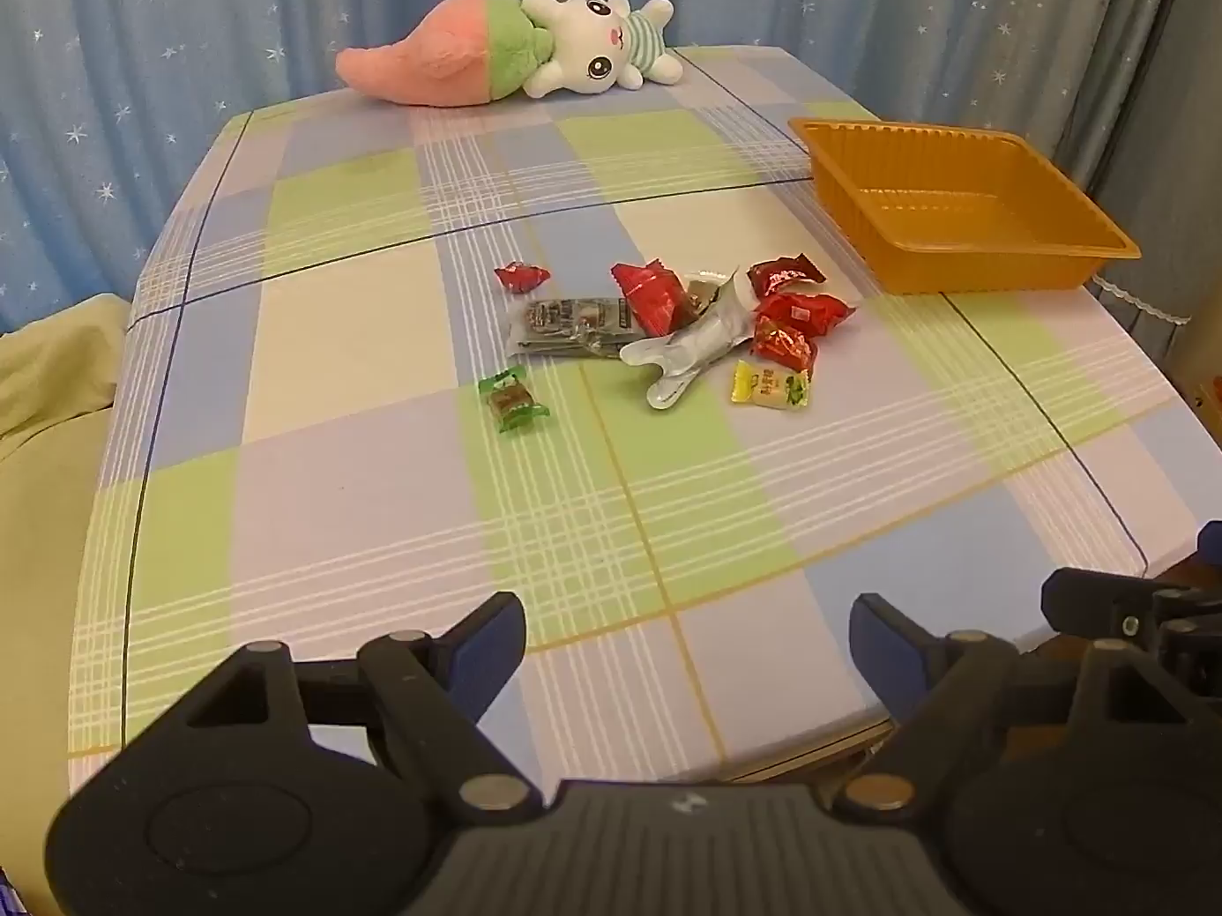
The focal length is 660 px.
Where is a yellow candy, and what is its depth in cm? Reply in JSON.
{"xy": [770, 386], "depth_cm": 38.8}
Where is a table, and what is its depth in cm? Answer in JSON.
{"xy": [397, 503], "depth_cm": 32.7}
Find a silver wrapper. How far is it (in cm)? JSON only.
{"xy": [696, 346], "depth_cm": 39.0}
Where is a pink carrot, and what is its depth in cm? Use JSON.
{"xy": [511, 49], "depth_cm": 57.4}
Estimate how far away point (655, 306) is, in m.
0.382
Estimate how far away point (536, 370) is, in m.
0.396
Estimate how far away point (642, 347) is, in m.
0.377
